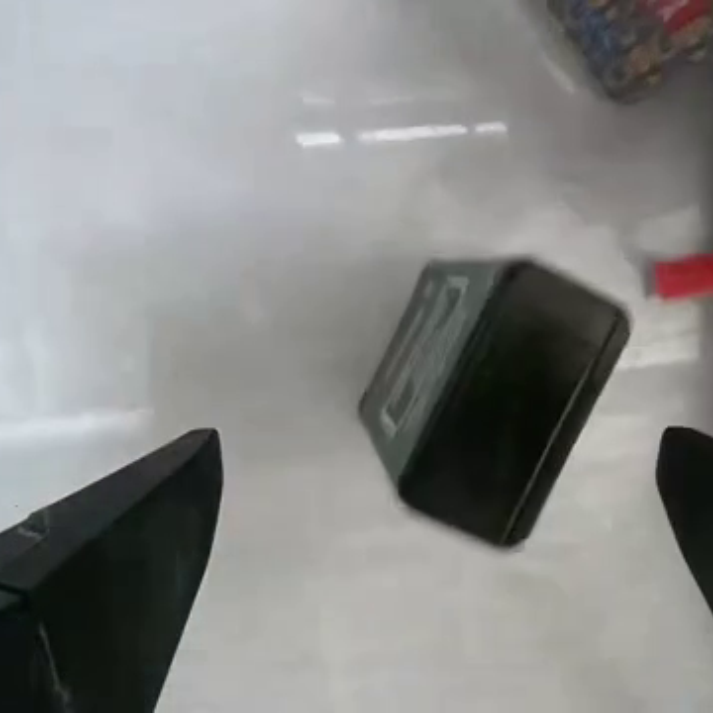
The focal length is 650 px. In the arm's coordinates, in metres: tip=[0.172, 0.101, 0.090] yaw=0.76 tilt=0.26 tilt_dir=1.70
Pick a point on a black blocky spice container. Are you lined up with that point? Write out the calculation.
Black blocky spice container: at (496, 397)
Going straight down, the gripper lands at: (422, 415)
Offset right in the image ~ 0.015 m
Offset up in the image ~ 0.004 m
Image right, in the arm's axes = (cos(yaw), sin(yaw)) = (cos(0.76), sin(0.76)) = (0.725, 0.689)
Image up, in the arm's axes = (-sin(yaw), cos(yaw)) = (-0.689, 0.725)
Move = offset right * image right + offset up * image up = 0.015 * (0.725, 0.689) + 0.004 * (-0.689, 0.725) = (0.008, 0.013) m
Goal = tip + move = (0.172, 0.101) + (0.008, 0.013) = (0.180, 0.114) m
Length of the move = sqrt(0.008**2 + 0.013**2) = 0.015 m
Lined up (within 0.02 m)? 0.015 < 0.02, so yes
